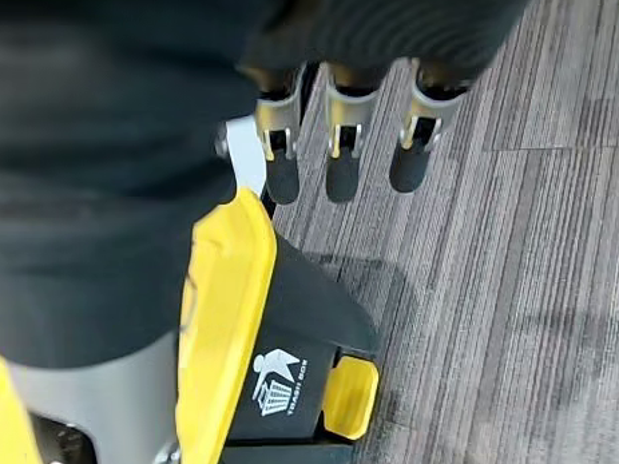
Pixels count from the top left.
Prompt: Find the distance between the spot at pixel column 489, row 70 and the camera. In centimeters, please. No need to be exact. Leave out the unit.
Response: 82

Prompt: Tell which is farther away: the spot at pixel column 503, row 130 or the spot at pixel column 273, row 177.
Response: spot at pixel column 503, row 130

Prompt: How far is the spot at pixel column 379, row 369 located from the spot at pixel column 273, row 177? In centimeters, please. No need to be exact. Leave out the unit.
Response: 56

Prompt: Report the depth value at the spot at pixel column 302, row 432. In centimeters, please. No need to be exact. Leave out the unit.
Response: 50

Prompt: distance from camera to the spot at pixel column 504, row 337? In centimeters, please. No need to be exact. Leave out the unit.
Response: 62

